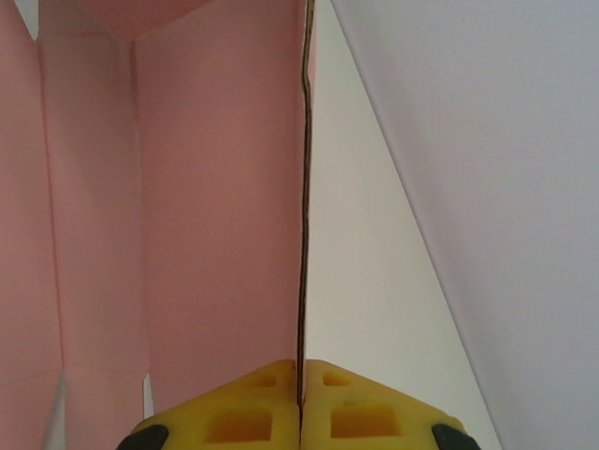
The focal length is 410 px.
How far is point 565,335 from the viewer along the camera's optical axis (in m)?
0.533

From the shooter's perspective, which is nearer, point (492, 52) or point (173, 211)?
point (173, 211)

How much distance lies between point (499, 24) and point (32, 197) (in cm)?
51.8

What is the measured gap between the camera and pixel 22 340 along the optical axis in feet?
0.576

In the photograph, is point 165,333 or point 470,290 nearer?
point 165,333

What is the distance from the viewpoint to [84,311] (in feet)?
0.631

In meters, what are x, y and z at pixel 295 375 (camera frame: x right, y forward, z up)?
(-0.001, 0.082, -0.030)

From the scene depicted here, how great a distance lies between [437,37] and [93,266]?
0.503 m

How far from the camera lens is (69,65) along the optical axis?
0.629 feet

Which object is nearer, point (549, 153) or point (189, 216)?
point (189, 216)

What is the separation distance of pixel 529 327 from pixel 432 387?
20.1cm

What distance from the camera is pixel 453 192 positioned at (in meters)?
0.567

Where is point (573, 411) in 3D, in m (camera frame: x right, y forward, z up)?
(0.373, 0.553, -0.253)

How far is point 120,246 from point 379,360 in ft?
0.921

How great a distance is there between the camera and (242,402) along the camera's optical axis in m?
0.072

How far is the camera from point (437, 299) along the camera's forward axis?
20.53 inches

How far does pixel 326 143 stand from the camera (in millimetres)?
423

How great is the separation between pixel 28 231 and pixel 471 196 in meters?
0.518

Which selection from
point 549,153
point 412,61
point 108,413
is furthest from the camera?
point 412,61

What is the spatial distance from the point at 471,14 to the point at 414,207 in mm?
249

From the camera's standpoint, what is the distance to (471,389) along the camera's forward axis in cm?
53.2

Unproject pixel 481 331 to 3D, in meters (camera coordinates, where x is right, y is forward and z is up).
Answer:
(0.266, 0.595, -0.155)

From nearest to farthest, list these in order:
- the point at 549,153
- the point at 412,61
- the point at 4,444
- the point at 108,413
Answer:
the point at 4,444 < the point at 108,413 < the point at 549,153 < the point at 412,61
